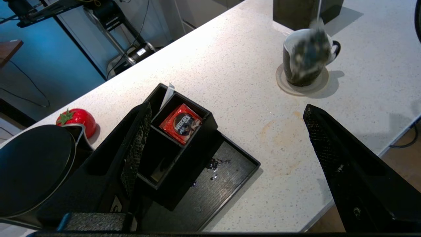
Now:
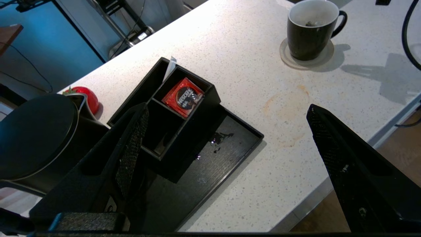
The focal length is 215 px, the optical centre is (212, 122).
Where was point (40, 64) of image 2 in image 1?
[38, 77]
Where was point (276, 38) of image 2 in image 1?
[272, 63]
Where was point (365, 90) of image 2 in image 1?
[359, 118]
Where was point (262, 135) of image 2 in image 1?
[259, 163]
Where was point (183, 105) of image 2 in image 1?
[181, 131]
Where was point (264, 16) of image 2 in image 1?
[261, 40]
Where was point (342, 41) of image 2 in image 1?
[336, 68]
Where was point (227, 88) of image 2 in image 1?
[224, 112]
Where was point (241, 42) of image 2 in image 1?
[238, 66]
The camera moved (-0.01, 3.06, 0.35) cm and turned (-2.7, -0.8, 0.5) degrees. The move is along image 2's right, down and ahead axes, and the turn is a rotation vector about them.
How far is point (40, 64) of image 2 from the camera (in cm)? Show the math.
Same point in image 1: (38, 77)
Lens distortion: small
Without the rotation = (38, 77) rotated by (2.7, 0.8, -0.5) degrees = (41, 68)
Shift in y = 68 − 64 = 4 px, too small to triangulate
Depth by eye ≈ 142.0 cm
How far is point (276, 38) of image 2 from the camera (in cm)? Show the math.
Same point in image 1: (272, 63)
Lens distortion: small
Without the rotation = (272, 63) rotated by (2.7, 0.8, -0.5) degrees = (276, 51)
Shift in y = 51 − 38 = 13 px
Pixels from centre = 51 − 122 = -71 px
Depth = (focal length × move down − pixels from centre × move ahead) / shift = (215 × 3.06 − (-71) × 0.35) / 13 = (657.9 − (-24.85)) / 13 = 682.75 / 13 = 52.5 cm
